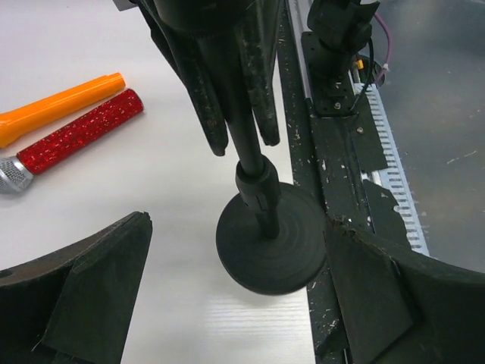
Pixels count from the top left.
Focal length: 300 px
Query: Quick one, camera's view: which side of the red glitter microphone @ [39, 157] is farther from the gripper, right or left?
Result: left
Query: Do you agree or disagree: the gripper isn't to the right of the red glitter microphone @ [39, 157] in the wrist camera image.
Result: disagree
